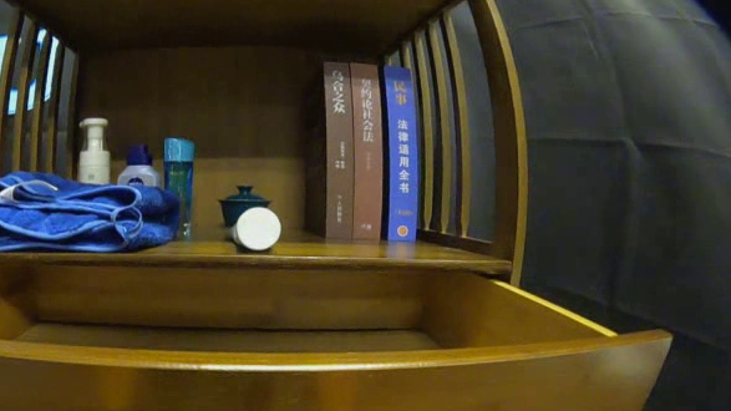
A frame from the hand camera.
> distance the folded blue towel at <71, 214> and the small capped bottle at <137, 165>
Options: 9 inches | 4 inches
9 inches
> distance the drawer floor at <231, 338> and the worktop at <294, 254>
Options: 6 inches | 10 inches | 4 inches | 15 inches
6 inches
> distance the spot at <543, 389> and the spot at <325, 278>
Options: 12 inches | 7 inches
12 inches
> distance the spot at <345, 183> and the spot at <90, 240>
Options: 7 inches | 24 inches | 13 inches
13 inches
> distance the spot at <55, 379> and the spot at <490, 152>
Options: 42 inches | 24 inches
42 inches
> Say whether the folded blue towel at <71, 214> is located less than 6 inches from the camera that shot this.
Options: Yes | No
No
